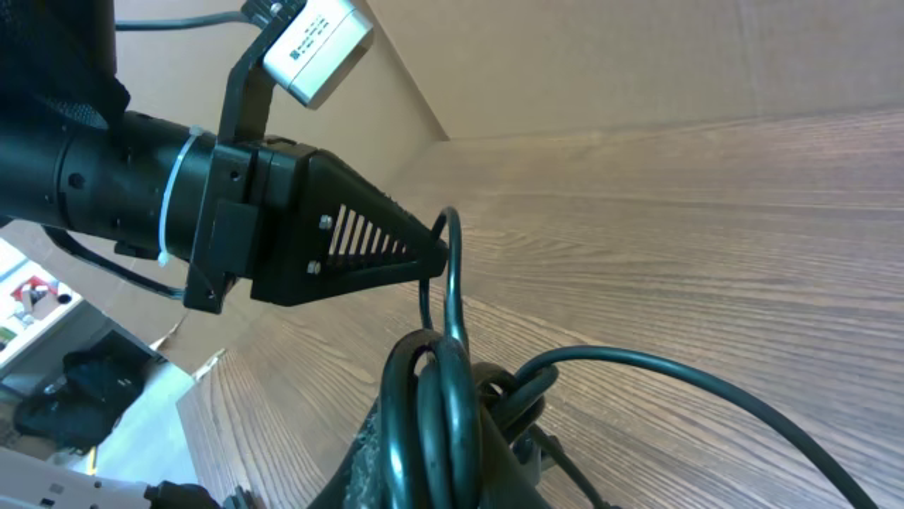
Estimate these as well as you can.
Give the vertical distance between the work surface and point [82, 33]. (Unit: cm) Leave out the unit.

41.6

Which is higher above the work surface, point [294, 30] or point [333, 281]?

point [294, 30]

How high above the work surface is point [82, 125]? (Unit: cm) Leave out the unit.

39.6

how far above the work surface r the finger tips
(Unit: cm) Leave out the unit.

30.8

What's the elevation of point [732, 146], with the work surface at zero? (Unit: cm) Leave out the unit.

0.0

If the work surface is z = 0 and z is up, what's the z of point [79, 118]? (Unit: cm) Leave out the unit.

39.8

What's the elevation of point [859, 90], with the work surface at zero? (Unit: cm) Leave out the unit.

2.3

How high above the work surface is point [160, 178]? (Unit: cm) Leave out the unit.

36.6

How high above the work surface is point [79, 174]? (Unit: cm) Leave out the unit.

38.4

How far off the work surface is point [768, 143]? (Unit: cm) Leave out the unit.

0.0

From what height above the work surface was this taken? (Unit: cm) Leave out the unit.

38.0

